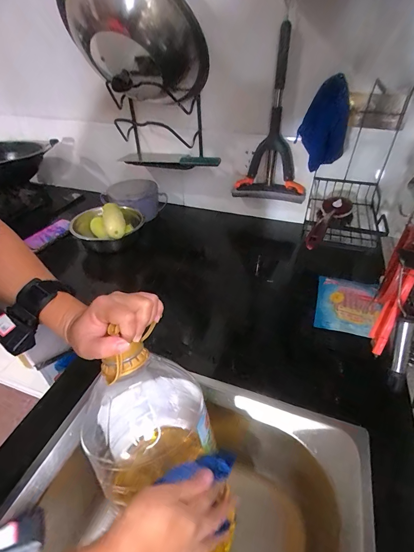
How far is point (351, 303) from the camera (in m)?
0.569
